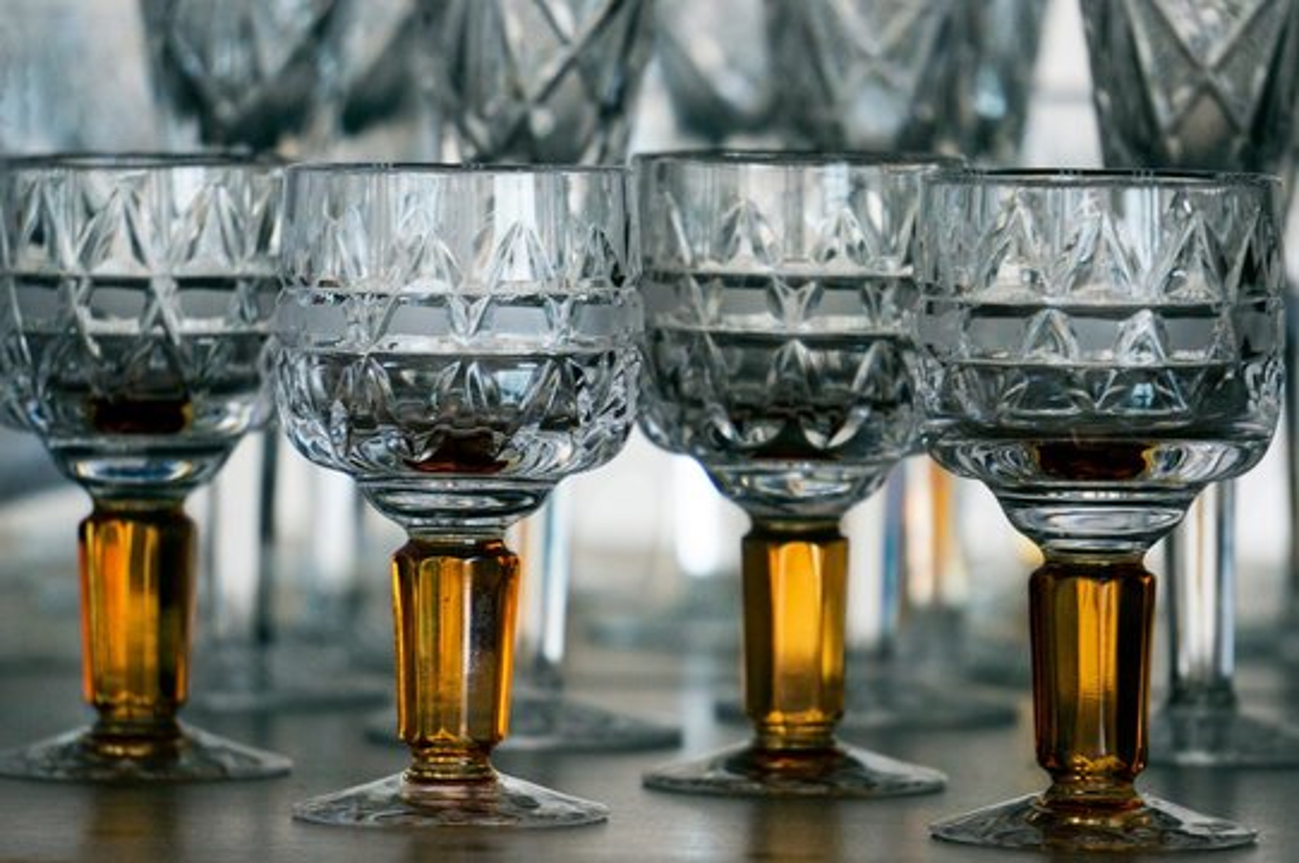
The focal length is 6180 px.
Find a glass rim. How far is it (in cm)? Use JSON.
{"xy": [1101, 178], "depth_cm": 118.4}
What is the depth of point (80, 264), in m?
1.276
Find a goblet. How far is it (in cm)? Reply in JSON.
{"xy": [1098, 437], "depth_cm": 118.3}
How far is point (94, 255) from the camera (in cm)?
127.7
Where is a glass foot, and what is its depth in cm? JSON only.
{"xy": [1091, 828], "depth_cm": 119.0}
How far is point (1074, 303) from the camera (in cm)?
117.9
